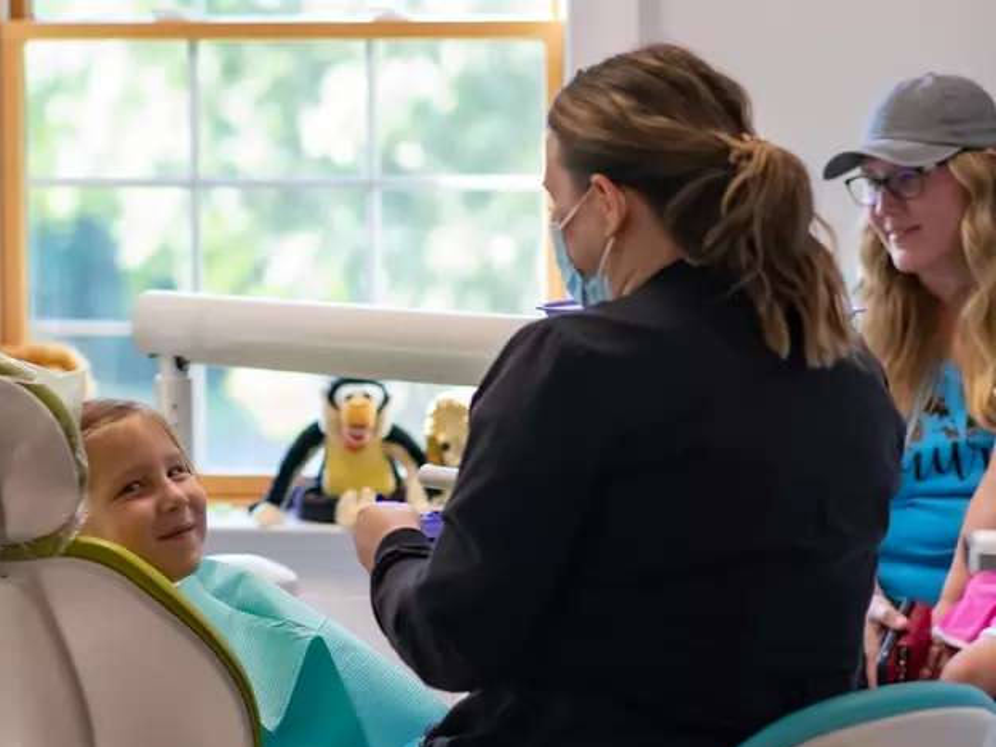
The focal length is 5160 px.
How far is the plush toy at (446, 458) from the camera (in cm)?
623.0
